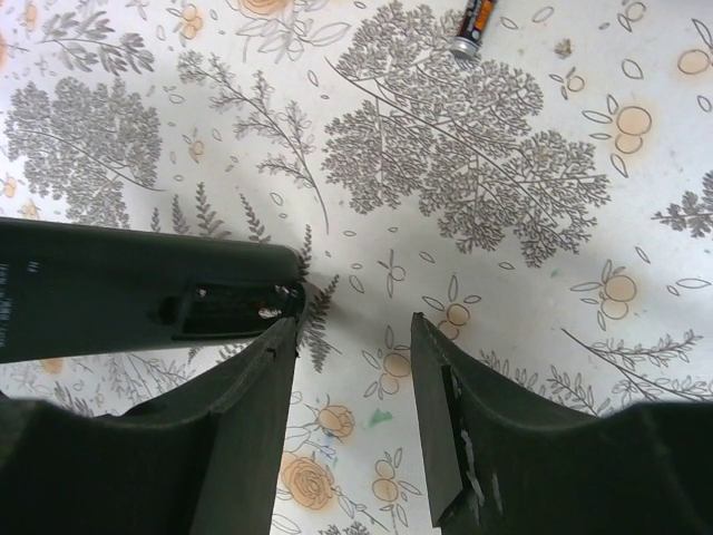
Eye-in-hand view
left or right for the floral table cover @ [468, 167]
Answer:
right
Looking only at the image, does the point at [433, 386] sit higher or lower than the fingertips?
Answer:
lower
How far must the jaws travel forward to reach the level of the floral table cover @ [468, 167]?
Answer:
about 6.6 cm
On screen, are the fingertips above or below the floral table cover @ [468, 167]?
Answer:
below
